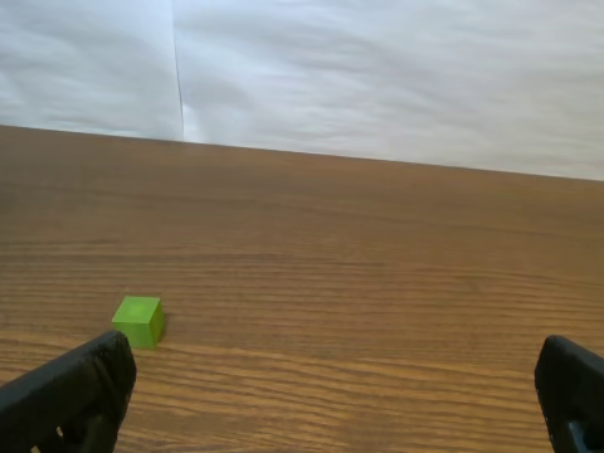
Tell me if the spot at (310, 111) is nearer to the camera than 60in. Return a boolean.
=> True
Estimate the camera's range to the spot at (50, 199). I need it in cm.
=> 48.7cm.
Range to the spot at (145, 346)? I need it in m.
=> 0.314m.
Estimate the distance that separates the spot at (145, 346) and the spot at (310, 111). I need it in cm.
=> 41.1cm.
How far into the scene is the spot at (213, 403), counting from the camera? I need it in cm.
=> 27.5cm.
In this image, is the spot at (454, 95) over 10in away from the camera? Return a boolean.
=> True
